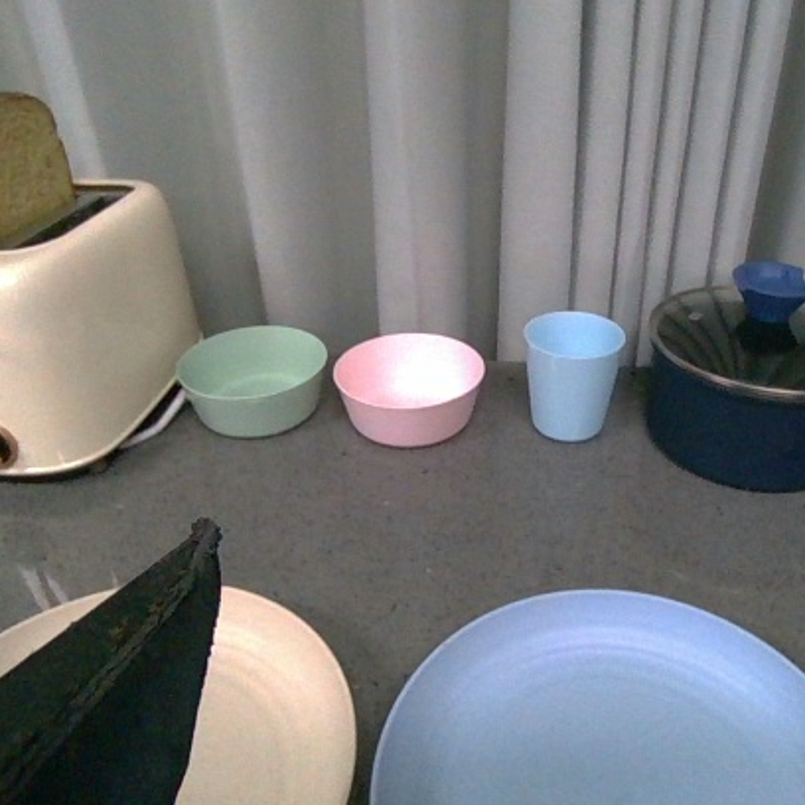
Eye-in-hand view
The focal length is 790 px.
Query: How far should I advance the hand so its fingertips are level with the cream-beige plate at [267, 782]?
Result: The forward offset of the cream-beige plate at [267, 782] from the gripper's fingertips along the gripper's pointing direction is 0.143 metres.
Query: Please give the three-axis offset from the jaws to the light blue plate at [583, 717].
Result: The move that takes the tool tip to the light blue plate at [583, 717], in its own frame, is 0.045 metres to the right, 0.273 metres down and 0.181 metres forward.
Query: In the gripper frame, how far must I translate up or down so I'm aligned with the cream-beige plate at [267, 782]?
Result: To bring the jaws onto the cream-beige plate at [267, 782] vertically in the wrist view, the gripper should travel 0.270 metres down.
Query: The cream-beige plate at [267, 782]: left or right of the hand?
Result: To bring the tool in line with the cream-beige plate at [267, 782], nudge it left.
